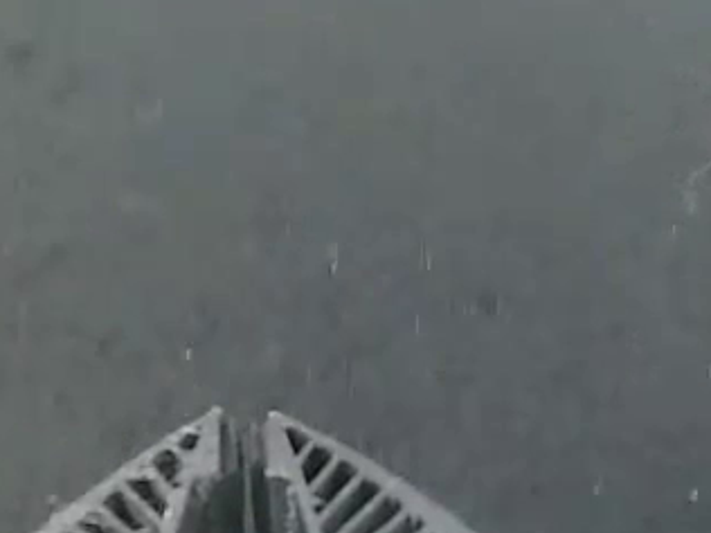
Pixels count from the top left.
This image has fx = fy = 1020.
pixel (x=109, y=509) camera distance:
11.5 cm
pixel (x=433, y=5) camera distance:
37.3 cm
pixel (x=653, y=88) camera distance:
33.3 cm
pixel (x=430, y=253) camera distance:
28.5 cm
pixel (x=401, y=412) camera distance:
24.7 cm
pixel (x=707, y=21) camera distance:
35.9 cm
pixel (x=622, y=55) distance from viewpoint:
34.7 cm
